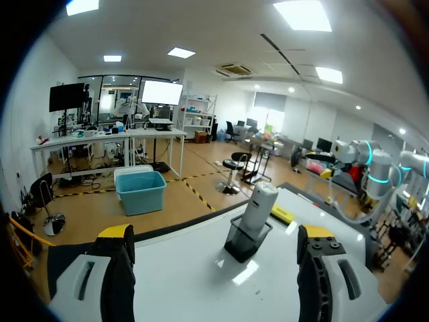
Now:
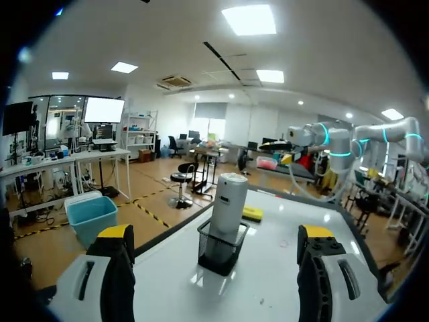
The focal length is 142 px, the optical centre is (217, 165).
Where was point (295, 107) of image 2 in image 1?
[353, 111]
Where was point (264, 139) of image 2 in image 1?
[319, 140]
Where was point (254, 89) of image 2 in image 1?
[313, 86]
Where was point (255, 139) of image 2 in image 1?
[311, 137]
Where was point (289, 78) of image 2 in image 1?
[348, 80]
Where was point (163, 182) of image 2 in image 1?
[215, 165]
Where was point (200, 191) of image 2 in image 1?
[249, 180]
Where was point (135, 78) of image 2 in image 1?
[192, 63]
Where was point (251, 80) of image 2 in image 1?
[310, 76]
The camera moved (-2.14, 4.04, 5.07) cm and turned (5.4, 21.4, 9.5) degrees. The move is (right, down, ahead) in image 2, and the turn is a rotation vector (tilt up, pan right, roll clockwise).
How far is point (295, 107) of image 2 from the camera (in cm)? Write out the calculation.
Match in image 1: (353, 111)
Lens distortion: too large to triangulate
Depth by eye ≈ 419.6 cm
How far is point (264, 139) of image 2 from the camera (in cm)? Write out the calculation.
Match in image 1: (319, 140)
Lens distortion: too large to triangulate
Depth by eye ≈ 464.8 cm
